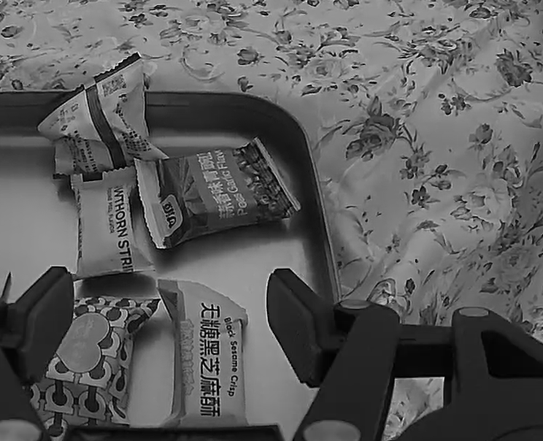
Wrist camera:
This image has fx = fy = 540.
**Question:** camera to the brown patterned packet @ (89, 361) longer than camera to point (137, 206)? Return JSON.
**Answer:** {"estimate": false}

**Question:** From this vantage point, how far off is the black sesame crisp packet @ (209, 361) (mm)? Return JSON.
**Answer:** {"estimate_mm": 198}

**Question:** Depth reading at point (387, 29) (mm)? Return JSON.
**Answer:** {"estimate_mm": 340}

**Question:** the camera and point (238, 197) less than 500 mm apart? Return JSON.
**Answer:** {"estimate": true}

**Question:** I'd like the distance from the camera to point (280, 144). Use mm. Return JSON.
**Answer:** {"estimate_mm": 284}

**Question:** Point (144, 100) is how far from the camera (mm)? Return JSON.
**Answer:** {"estimate_mm": 277}

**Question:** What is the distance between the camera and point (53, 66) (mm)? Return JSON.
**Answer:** {"estimate_mm": 292}

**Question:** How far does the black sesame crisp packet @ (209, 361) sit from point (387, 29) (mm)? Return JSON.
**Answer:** {"estimate_mm": 247}

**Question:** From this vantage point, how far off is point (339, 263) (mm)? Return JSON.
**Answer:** {"estimate_mm": 264}

